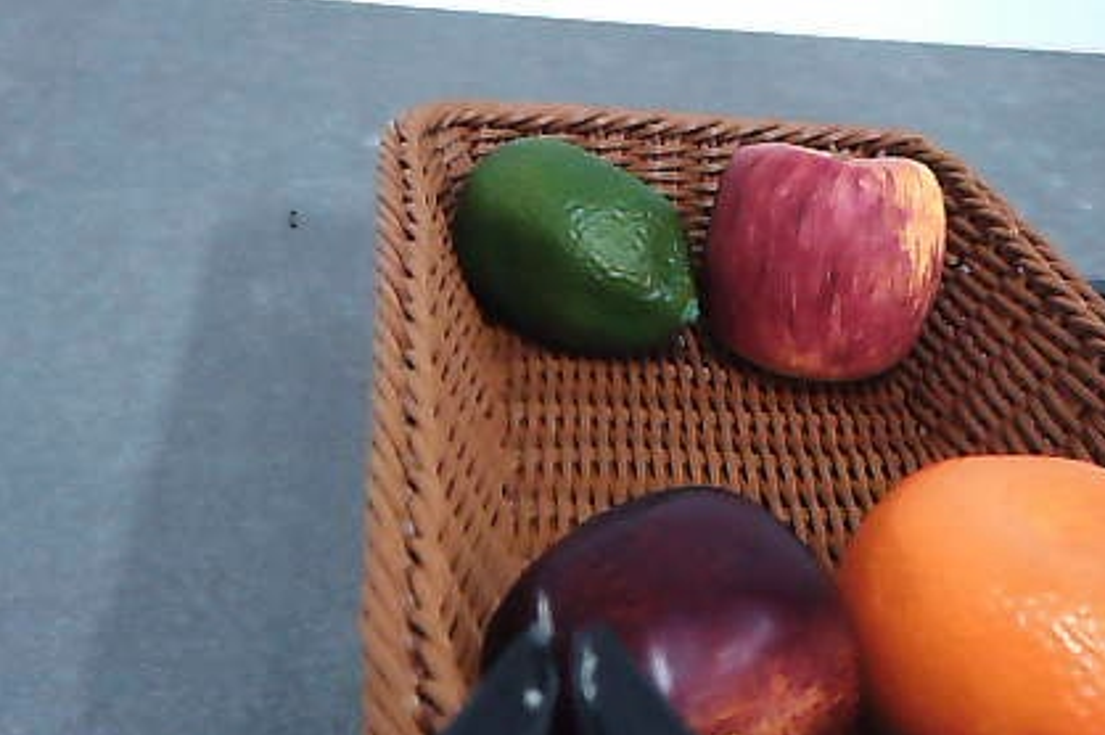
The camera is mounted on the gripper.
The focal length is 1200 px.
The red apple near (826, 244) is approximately 0.068 m in width.
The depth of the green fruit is 0.346 m.
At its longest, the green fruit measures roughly 0.080 m.
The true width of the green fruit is 0.057 m.
